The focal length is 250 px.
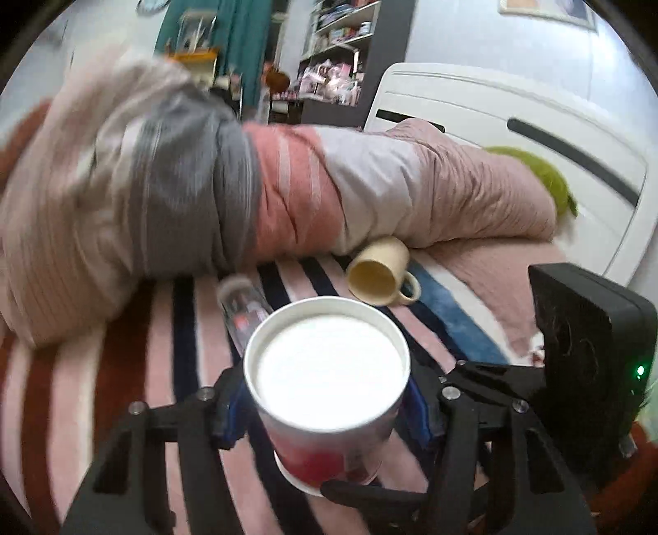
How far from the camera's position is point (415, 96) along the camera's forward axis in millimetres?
955

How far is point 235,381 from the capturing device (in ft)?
0.295

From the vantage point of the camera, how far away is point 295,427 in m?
0.068

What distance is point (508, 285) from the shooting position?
0.366 metres

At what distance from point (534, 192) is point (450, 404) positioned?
53.7 cm

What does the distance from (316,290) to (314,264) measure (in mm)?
67

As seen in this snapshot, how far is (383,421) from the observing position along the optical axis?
7.6cm

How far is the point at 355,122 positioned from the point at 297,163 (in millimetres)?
1278

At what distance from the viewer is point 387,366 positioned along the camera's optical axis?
84mm

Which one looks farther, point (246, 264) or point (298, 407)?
point (246, 264)

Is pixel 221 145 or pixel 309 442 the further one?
pixel 221 145

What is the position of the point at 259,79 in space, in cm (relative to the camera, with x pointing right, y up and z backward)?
(-72.9, 211.1, -199.6)

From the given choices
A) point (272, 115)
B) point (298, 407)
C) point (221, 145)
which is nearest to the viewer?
point (298, 407)

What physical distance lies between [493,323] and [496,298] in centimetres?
4.5

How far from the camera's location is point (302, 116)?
1.198 m

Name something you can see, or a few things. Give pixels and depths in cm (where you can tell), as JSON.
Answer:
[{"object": "striped blanket", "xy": [136, 371], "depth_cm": 21.0}, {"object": "cream mug", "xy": [381, 274]}, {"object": "clear bottle", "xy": [243, 309]}, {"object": "bundled quilt", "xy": [288, 185], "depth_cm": 30.7}, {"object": "paper cup", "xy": [327, 366], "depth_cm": 8.5}]

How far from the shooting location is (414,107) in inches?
38.56

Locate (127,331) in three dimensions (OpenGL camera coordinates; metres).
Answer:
(-0.262, -0.069, -0.246)
